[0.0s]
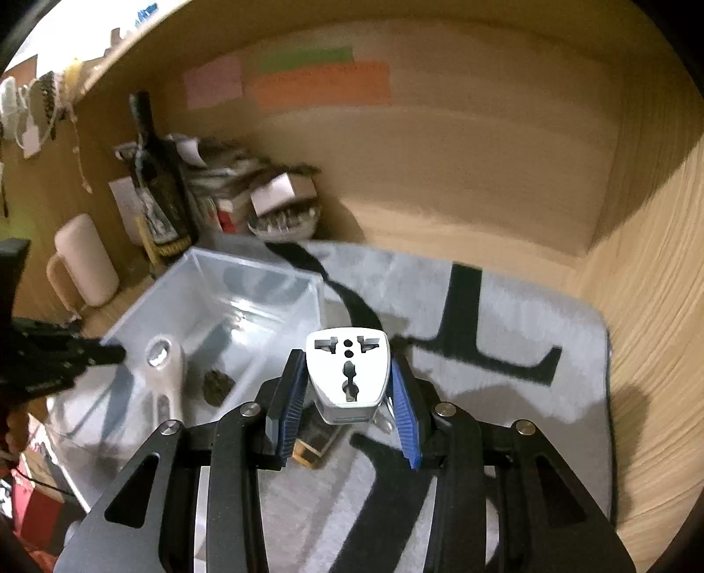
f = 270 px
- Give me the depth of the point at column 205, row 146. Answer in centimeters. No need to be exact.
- around 33 centimeters
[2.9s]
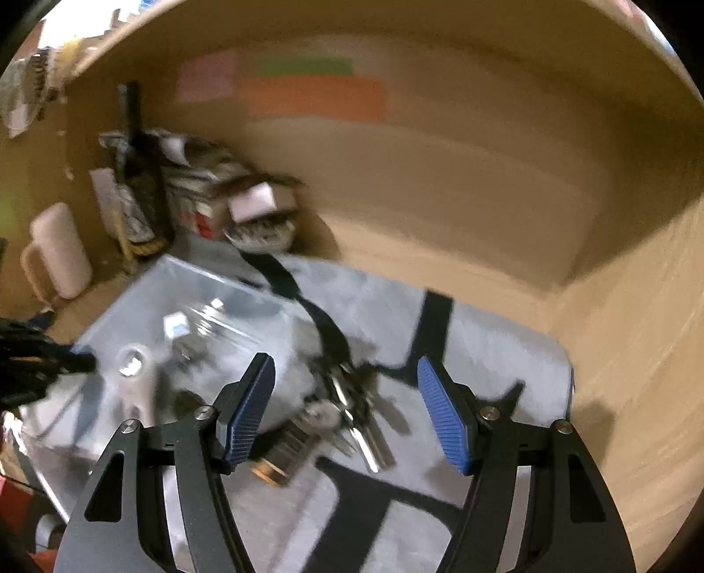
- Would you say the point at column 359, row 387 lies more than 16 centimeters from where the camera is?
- yes
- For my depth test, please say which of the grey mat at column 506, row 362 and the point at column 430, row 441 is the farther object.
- the grey mat at column 506, row 362
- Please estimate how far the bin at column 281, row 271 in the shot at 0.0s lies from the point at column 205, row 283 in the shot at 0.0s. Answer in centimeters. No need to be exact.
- around 13 centimeters
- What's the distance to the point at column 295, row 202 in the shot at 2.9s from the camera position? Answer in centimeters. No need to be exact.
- around 40 centimeters
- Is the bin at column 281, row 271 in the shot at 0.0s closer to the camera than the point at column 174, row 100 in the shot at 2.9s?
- yes
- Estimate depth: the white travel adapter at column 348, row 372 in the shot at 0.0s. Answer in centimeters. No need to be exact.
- around 11 centimeters
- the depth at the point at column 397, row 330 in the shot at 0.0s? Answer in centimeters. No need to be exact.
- around 27 centimeters
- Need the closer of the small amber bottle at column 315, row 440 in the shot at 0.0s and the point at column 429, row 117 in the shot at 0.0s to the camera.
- the small amber bottle at column 315, row 440 in the shot at 0.0s
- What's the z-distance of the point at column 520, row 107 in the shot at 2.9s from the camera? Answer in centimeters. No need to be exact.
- around 21 centimeters
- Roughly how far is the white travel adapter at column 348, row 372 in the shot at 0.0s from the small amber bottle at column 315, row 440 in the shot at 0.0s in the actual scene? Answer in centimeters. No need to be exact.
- around 11 centimeters
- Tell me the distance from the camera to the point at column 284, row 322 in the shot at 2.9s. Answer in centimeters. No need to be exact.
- around 21 centimeters
